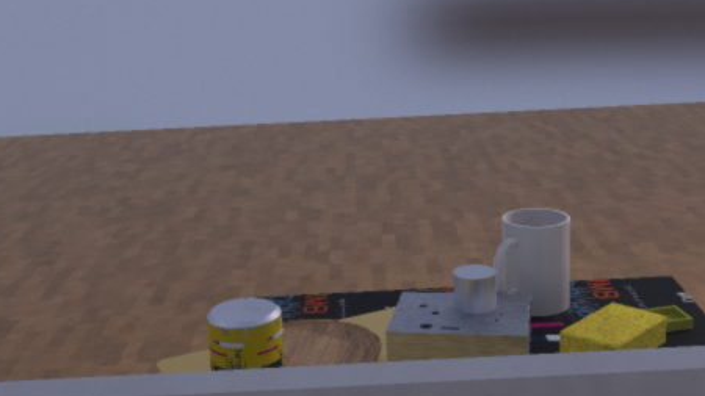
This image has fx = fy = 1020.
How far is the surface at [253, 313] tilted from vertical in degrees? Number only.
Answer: 88
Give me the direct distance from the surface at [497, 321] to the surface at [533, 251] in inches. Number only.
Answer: 5
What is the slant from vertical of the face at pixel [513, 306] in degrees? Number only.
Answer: 90
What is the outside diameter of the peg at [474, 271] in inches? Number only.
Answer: 2
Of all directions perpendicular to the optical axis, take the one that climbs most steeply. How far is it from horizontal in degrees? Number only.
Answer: 75
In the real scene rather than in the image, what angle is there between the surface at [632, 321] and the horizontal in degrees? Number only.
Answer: 0
